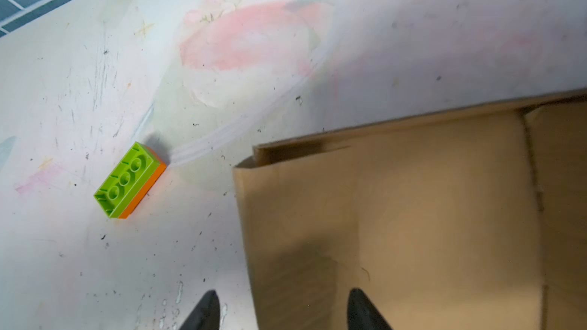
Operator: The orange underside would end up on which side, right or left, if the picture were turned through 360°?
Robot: Left
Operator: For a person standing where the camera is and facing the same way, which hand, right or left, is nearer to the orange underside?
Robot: Left
